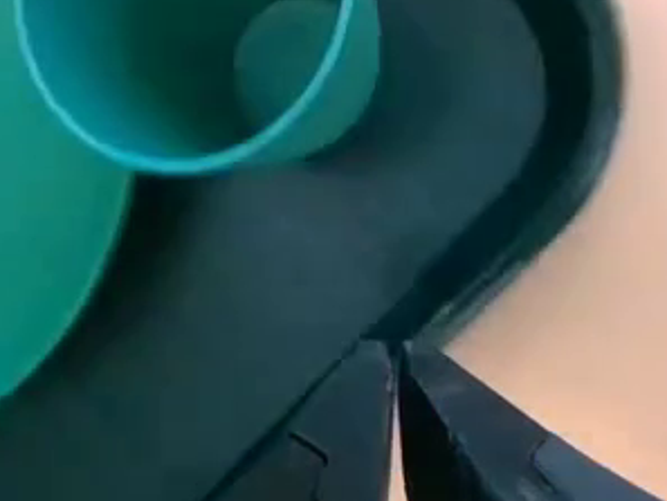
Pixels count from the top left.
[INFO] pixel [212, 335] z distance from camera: 27.5 cm
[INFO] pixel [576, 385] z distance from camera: 24.5 cm
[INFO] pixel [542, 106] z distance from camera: 23.9 cm
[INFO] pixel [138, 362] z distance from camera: 28.4 cm
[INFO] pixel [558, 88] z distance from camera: 23.7 cm
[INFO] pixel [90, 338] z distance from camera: 28.9 cm
